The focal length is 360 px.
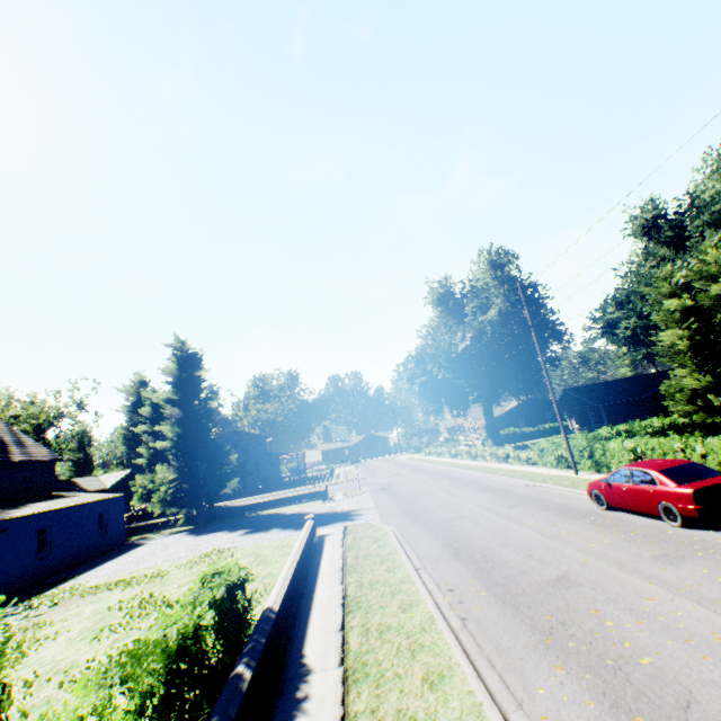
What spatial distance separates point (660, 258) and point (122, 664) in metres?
58.7

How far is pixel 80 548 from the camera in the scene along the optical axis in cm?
2241

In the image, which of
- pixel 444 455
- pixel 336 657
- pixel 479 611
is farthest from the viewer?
pixel 444 455

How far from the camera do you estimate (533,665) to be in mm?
5766

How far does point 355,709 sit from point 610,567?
6.87 meters

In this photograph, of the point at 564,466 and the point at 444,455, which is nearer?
the point at 564,466

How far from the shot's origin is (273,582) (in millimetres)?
11914

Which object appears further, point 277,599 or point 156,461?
point 156,461

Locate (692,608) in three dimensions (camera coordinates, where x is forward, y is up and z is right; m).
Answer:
(6.44, -4.44, 5.92)

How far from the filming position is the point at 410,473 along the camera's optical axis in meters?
38.3

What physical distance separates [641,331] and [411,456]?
133ft

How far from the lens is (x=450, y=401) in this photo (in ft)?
159

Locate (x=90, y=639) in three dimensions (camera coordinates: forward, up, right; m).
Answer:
(10.04, -7.76, -7.51)

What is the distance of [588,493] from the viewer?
13.9 metres

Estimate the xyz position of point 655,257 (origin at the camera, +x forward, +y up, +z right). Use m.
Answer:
(44.09, 12.61, 36.03)

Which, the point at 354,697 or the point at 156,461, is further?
the point at 156,461

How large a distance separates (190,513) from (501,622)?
29931 mm

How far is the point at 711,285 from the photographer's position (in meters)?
26.4

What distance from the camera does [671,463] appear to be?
11.1 meters

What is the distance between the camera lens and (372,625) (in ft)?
25.3

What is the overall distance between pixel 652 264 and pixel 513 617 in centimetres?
5419

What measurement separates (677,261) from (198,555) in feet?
168

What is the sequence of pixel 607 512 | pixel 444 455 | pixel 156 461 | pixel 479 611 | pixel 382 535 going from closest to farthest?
pixel 479 611 < pixel 607 512 < pixel 382 535 < pixel 156 461 < pixel 444 455
